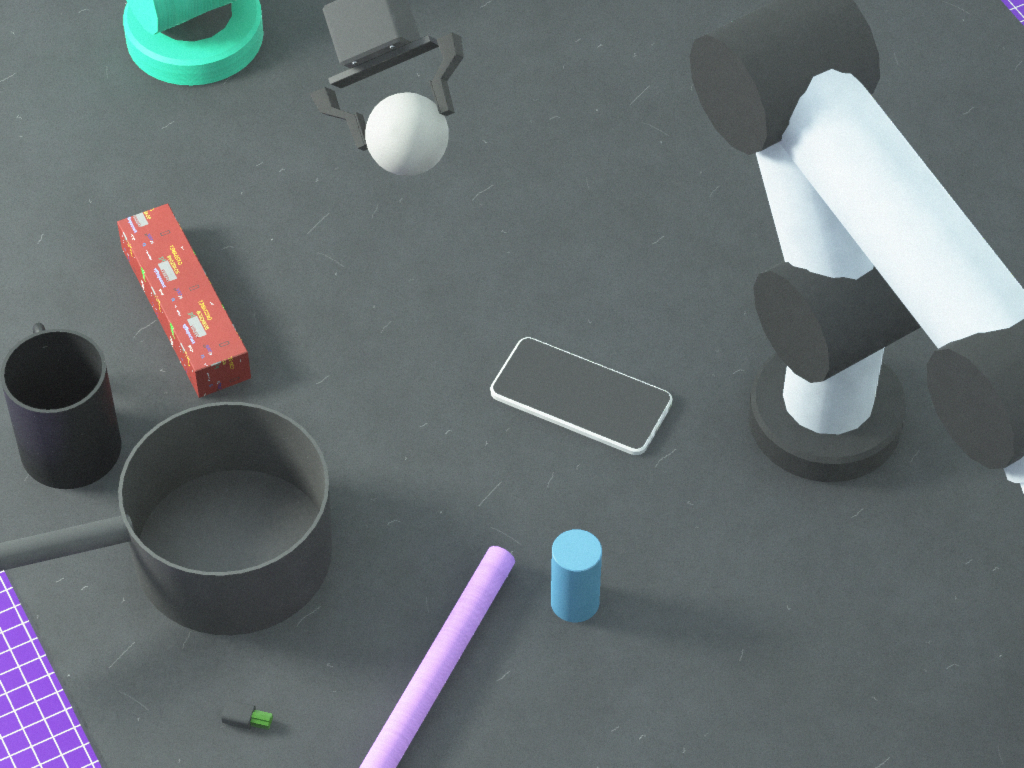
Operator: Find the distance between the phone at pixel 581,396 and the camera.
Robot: 233 centimeters
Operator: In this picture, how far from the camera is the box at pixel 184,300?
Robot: 236 centimeters
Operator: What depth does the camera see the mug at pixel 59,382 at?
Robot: 230 centimeters
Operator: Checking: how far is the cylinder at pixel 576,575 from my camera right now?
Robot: 215 centimeters
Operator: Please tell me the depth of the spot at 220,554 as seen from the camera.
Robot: 224 centimeters
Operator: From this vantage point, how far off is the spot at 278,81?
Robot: 257 centimeters
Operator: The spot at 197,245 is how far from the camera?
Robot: 244 centimeters
